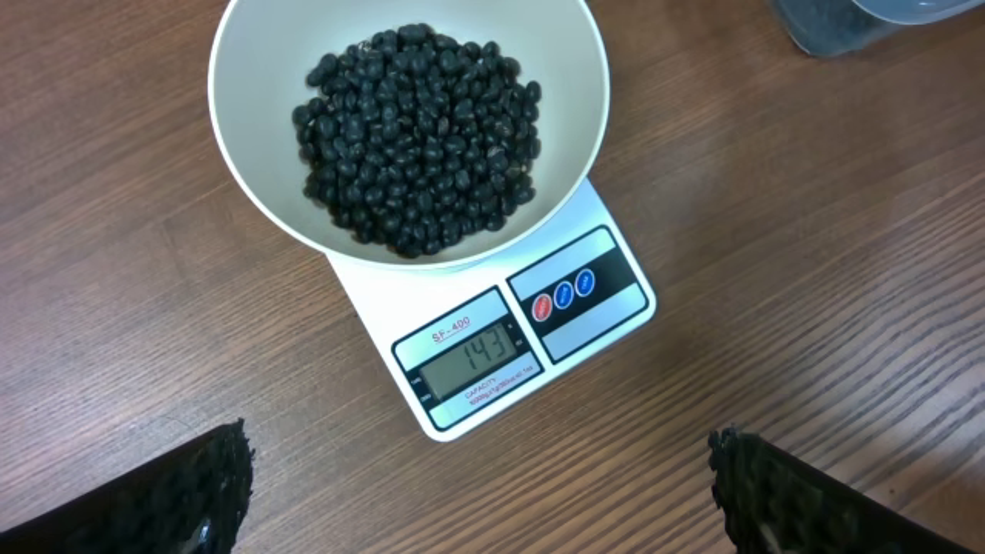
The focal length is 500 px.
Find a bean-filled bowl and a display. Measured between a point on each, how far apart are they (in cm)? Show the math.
Bean-filled bowl: pixel (411, 110), depth ≈ 25.8 cm
Display: pixel (487, 348), depth ≈ 27.9 cm
Gap in the image plane ≈ 13.2 cm
Depth gap = 27.9 - 25.8 = 2.1 cm
Straight-line distance = √(gap in the image plane² + depth gap²) = √(13.2² + 2.1²) = 13.4 cm
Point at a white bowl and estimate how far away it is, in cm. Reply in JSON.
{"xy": [279, 33], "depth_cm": 23.6}
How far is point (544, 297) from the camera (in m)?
0.283
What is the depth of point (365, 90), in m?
0.264
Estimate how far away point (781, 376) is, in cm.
30.8
